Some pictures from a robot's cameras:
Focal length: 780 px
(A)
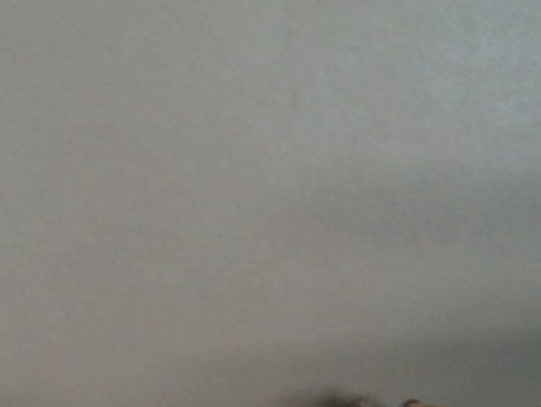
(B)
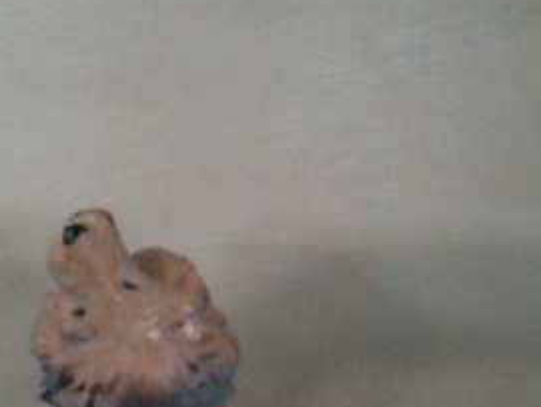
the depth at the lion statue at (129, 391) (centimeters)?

11.0cm

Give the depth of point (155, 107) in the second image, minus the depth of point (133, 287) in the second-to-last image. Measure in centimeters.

-18.0cm

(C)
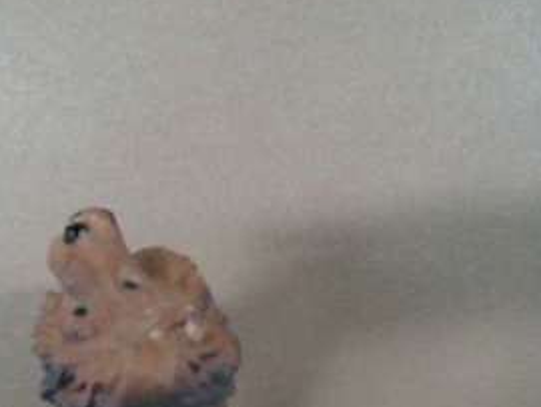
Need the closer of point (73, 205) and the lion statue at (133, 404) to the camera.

the lion statue at (133, 404)

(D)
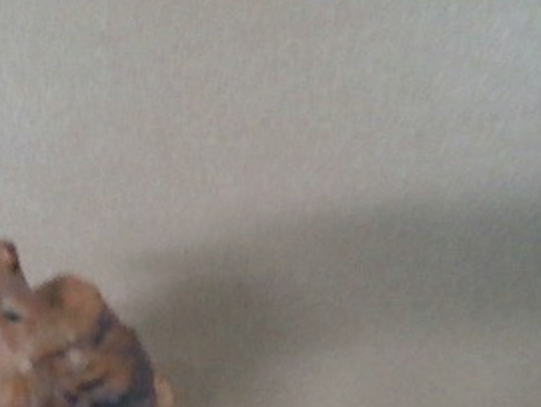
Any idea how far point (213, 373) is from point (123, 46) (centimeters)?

7.9cm

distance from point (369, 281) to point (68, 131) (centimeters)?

7.8cm

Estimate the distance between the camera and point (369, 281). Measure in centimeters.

18.5cm

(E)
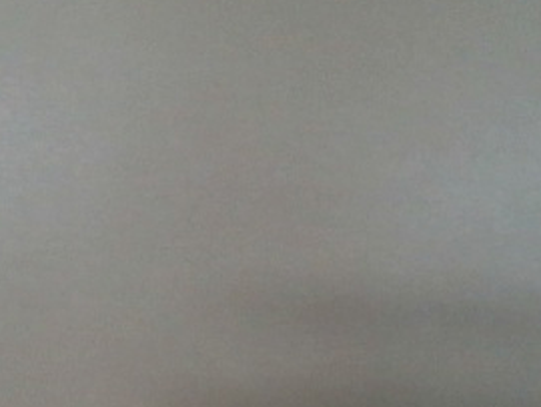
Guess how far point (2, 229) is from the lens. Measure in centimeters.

60.3cm

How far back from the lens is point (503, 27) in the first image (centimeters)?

39.5cm

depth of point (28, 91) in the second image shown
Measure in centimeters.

18.1cm

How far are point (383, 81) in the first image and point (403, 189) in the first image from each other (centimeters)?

5.2cm

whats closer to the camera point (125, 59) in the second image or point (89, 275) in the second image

point (89, 275) in the second image

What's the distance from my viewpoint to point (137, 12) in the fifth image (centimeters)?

62.3cm

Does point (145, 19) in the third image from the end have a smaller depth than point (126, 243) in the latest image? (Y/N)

Y

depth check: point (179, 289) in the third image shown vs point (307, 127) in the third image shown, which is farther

point (307, 127) in the third image shown

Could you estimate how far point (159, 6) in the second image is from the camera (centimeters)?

18.4cm

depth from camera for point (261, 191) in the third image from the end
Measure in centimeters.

20.5cm

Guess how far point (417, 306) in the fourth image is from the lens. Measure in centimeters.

18.6cm

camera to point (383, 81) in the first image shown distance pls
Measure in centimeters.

38.5cm

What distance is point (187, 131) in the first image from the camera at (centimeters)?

36.6cm

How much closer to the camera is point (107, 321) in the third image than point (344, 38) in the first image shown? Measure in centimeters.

26.2cm

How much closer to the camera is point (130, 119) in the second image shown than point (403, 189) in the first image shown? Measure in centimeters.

20.6cm

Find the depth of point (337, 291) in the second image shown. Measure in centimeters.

19.2cm

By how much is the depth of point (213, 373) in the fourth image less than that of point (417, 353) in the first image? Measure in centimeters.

21.5cm

